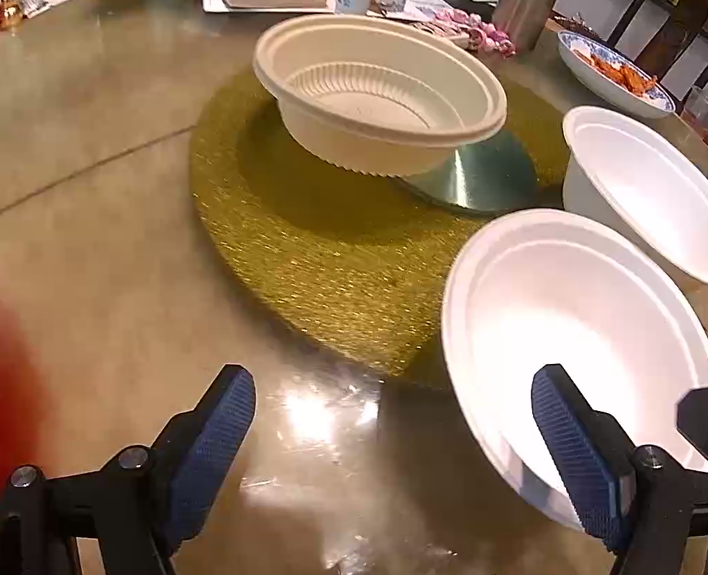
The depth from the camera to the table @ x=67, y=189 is 22.0 cm.
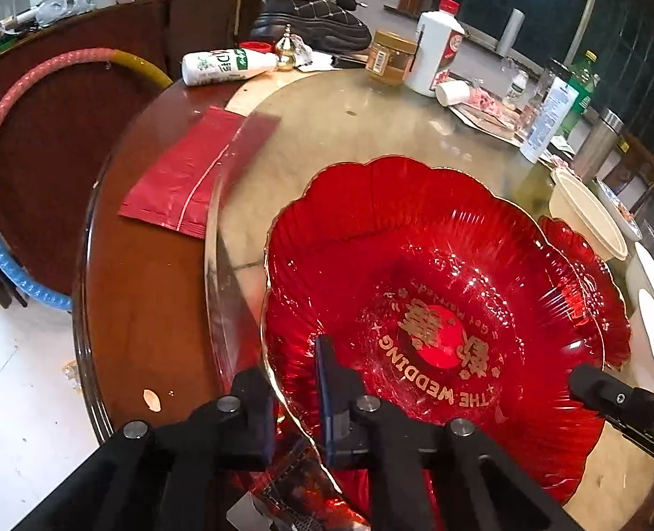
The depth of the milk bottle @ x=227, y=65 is 34.8 cm.
